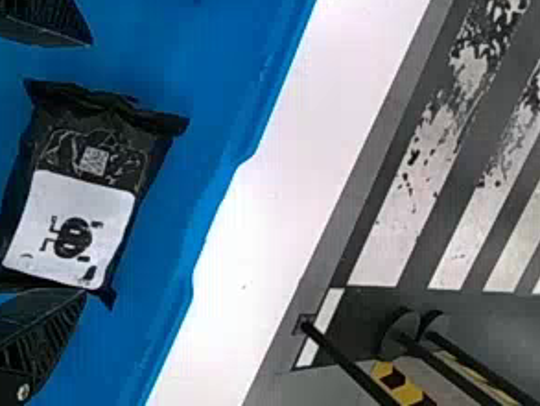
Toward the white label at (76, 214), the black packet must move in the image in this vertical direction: down.
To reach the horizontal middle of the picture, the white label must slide right.
